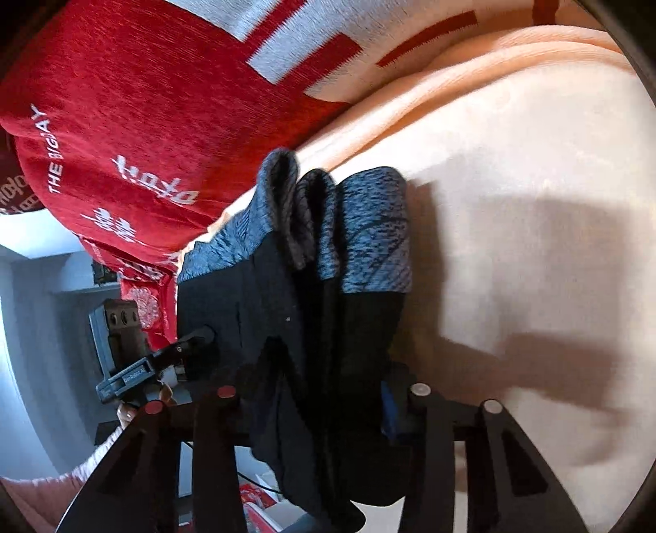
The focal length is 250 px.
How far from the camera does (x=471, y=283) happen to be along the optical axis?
114 mm

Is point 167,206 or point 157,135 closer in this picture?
point 157,135

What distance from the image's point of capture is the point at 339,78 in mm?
122

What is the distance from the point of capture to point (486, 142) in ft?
0.32

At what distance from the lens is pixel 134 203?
1.177ft

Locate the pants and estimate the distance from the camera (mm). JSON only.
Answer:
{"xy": [328, 328], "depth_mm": 98}

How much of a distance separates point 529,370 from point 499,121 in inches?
5.03

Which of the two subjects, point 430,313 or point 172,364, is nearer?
point 430,313

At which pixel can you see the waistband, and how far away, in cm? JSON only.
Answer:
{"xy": [369, 237], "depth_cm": 10.0}

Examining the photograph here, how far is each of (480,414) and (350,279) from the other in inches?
2.81

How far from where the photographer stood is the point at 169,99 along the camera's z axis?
0.396 ft

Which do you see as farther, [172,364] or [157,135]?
[172,364]

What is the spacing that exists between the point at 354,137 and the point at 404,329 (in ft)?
0.46

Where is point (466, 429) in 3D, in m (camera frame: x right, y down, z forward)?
(0.047, 0.050, 0.062)

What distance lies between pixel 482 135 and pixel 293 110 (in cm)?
12.8

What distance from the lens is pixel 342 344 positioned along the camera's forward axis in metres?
0.10

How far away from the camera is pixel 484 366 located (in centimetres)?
10.4

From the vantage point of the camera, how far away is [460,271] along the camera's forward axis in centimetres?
11.9

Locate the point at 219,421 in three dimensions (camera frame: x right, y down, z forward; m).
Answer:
(-0.030, 0.043, 0.061)
